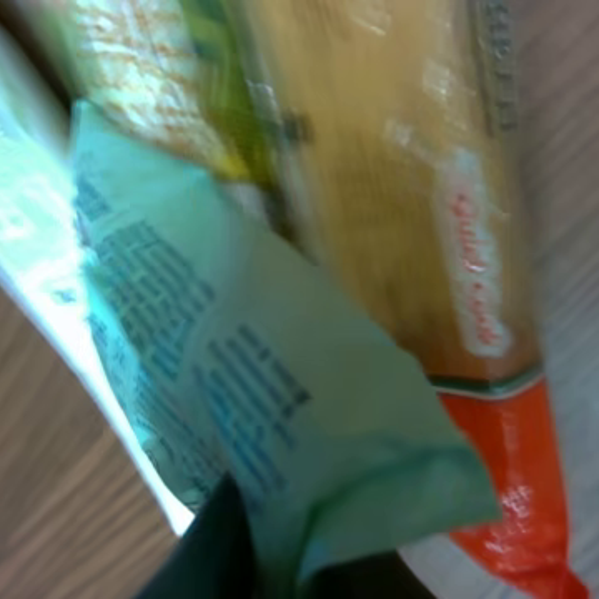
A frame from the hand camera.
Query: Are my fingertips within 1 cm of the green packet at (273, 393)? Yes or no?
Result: no
